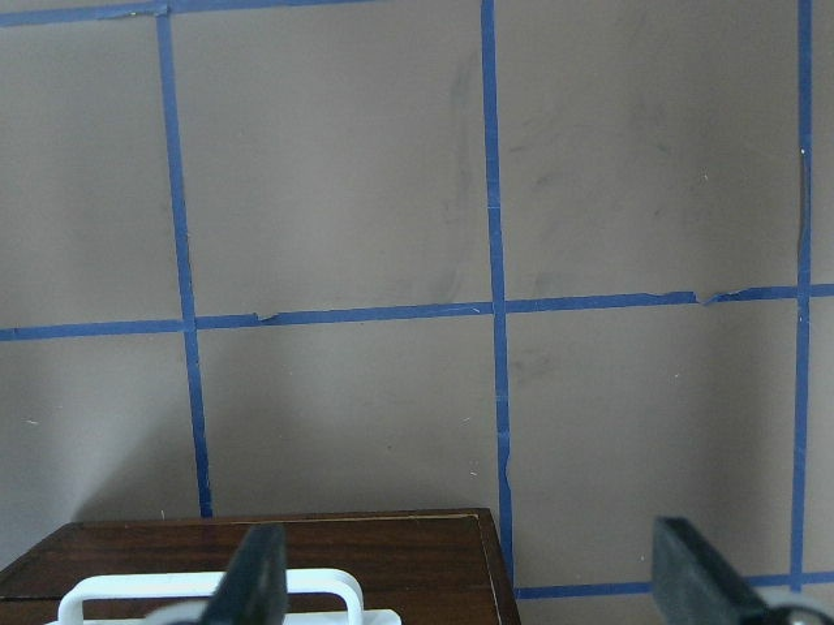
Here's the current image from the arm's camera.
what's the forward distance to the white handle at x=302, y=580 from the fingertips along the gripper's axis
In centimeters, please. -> Around 15.6 cm forward.
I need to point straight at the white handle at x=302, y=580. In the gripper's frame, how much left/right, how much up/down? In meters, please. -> Move 0.075 m to the left and 0.100 m down.
